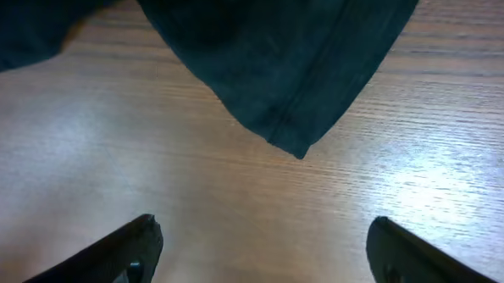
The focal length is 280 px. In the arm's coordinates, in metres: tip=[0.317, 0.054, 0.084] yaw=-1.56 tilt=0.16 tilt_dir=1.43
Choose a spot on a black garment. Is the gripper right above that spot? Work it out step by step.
Black garment: at (284, 40)
Spot straight below the gripper: (287, 129)
Gap right in the picture ≈ -0.004 m
Gap up in the picture ≈ 0.055 m
Picture right, in the arm's axes = (cos(yaw), sin(yaw)) = (cos(-1.56), sin(-1.56)) = (0.011, -1.000)
Picture up, in the arm's axes = (-sin(yaw), cos(yaw)) = (1.000, 0.011)
Move = gap right · picture right + gap up · picture up = -0.004 · (0.011, -1.000) + 0.055 · (1.000, 0.011) = (0.055, 0.005) m
Target = tip + move = (0.317, 0.054) + (0.055, 0.005) = (0.372, 0.059) m
Distance to move = √(0.055² + 0.005²) = 0.055 m
Lined up (within 0.02 m)? 0.055 ≥ 0.02, so no
